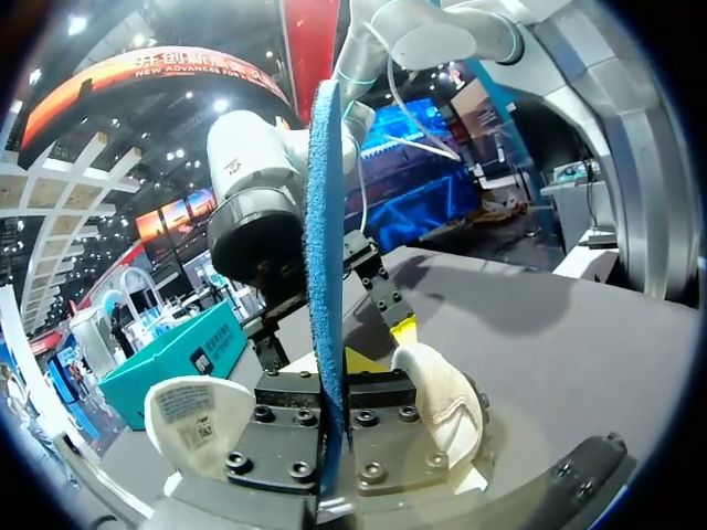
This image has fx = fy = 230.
Operator: Say the depth of the spot at column 470, row 263.
[1] 0.46 metres [2] 0.24 metres [3] 0.13 metres [4] 0.07 metres
Robot: 1
Operator: Can you see whether the shoe at column 447, row 409 or the spot at column 194, row 352 is farther from the camera?
[1] the shoe at column 447, row 409 [2] the spot at column 194, row 352
Robot: 2
Operator: Can you tell how far the spot at column 271, row 296 is from the camera?
[1] 0.28 metres [2] 0.19 metres
Robot: 2
Operator: How much farther into the scene does the spot at column 175, row 98 lie than the spot at column 227, row 366?
[1] 2.35 metres [2] 1.36 metres
Robot: 1
Operator: If you measured from the camera, would the spot at column 223, row 155 or the spot at column 445, row 130 be closer?
[1] the spot at column 445, row 130 [2] the spot at column 223, row 155
Robot: 2
Operator: What's the spatial distance between the spot at column 445, row 130 and the shoe at column 447, row 409?
[1] 2.05 metres [2] 3.07 metres
Robot: 2
Operator: Taking depth into account, what's the distance between the spot at column 194, row 352 and the spot at column 271, row 296?
[1] 0.33 metres [2] 0.08 metres [3] 0.21 metres [4] 0.13 metres
Robot: 1
